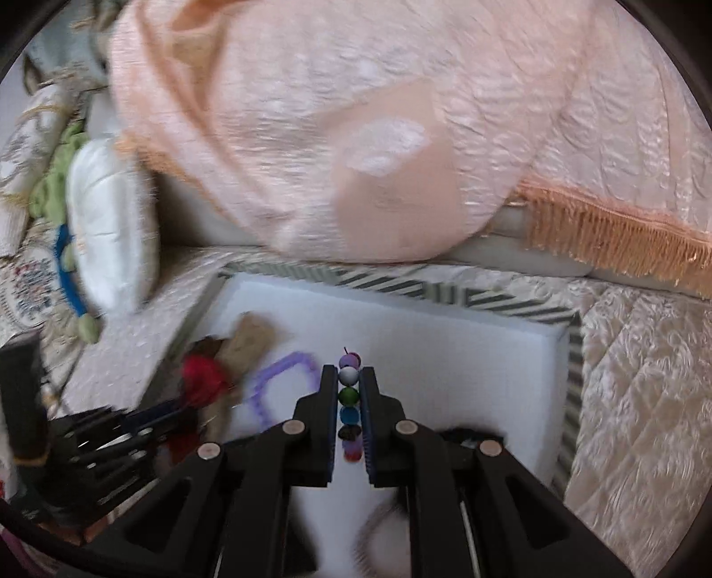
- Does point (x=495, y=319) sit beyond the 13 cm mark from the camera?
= Yep.
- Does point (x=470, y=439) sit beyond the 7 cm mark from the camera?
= Yep.
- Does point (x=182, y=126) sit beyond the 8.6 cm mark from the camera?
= Yep.
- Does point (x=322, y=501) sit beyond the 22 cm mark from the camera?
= Nope.
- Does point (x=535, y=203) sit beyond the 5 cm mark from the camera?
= Yep.
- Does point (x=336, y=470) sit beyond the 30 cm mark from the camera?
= Nope.
